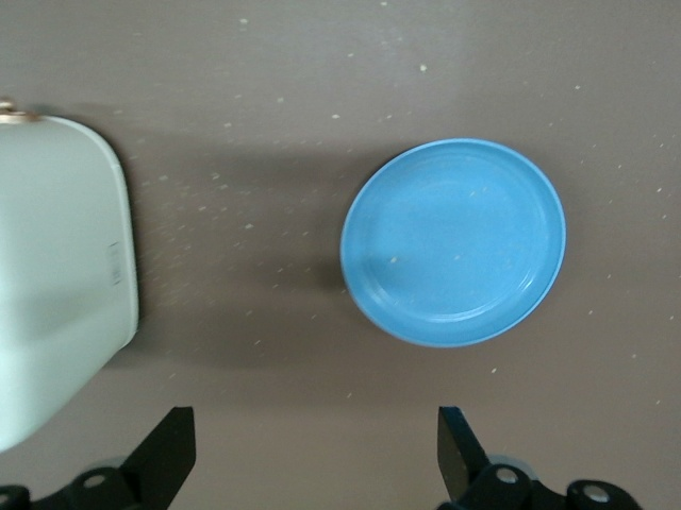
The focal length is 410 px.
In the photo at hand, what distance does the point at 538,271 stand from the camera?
382mm

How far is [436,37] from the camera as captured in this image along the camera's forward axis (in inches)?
12.96

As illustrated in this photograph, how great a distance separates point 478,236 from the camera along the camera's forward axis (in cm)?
38.1

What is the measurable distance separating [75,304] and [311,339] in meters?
0.217

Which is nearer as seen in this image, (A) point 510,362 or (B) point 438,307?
(B) point 438,307

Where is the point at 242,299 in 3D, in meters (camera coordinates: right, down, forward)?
(-0.104, 0.040, 0.420)

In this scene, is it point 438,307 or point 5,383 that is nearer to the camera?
point 5,383

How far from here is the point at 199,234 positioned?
1.297ft

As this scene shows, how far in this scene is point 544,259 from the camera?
377 mm

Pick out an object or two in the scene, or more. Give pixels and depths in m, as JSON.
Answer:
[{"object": "blue plate", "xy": [454, 242], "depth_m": 0.384}, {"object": "cream toaster", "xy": [53, 275], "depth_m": 0.285}]

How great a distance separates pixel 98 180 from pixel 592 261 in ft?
1.476

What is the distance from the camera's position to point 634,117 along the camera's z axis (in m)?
0.348

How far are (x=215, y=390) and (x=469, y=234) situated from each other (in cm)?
32.3

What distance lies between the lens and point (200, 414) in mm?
477

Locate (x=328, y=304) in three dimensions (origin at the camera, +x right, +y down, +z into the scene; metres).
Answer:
(-0.016, 0.046, 0.421)

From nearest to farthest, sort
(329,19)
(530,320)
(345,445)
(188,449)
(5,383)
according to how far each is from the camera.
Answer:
(188,449) → (5,383) → (329,19) → (530,320) → (345,445)

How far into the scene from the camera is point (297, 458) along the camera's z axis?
498mm

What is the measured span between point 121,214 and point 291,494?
1.299ft
